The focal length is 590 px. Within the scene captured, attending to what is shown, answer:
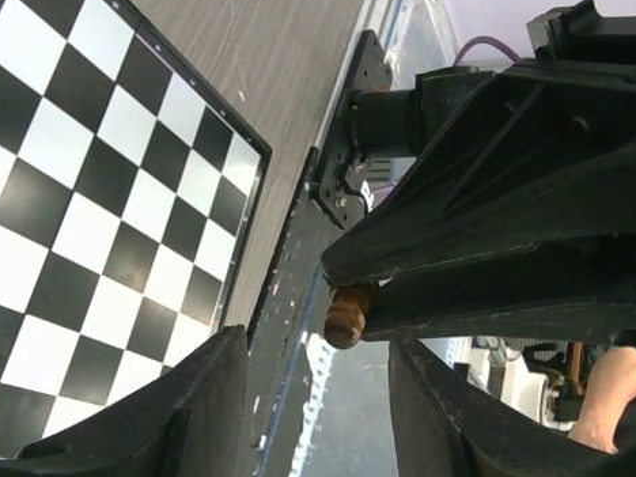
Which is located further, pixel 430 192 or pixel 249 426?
pixel 249 426

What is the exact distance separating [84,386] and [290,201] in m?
0.241

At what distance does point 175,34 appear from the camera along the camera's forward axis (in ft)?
1.220

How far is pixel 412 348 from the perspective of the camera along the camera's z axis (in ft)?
0.399

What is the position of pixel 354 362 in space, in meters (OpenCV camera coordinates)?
(0.037, 0.127, 0.598)

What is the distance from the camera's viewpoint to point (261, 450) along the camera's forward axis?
18.15 inches

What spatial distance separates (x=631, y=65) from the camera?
0.146 m

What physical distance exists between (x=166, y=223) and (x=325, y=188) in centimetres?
20.7

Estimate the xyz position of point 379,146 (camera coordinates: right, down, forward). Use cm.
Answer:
(5.7, -8.5, 54.9)

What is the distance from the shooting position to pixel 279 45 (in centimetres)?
47.2

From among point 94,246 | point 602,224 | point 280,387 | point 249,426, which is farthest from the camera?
point 280,387

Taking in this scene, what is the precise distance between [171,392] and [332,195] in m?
0.444

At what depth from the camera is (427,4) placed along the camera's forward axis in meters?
0.742

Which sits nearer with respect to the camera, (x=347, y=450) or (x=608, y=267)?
(x=608, y=267)

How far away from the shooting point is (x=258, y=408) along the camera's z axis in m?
0.457

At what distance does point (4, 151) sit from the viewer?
259 millimetres

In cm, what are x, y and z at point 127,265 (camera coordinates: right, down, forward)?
(-10.3, 1.5, 31.8)

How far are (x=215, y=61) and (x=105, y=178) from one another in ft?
0.457

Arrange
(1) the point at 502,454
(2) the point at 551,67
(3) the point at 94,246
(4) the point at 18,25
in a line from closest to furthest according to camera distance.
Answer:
(1) the point at 502,454
(2) the point at 551,67
(4) the point at 18,25
(3) the point at 94,246

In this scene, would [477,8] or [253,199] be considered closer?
[253,199]

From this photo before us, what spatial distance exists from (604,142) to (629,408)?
1021 mm

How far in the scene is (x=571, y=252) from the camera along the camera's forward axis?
6.15 inches

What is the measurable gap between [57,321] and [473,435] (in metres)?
0.253
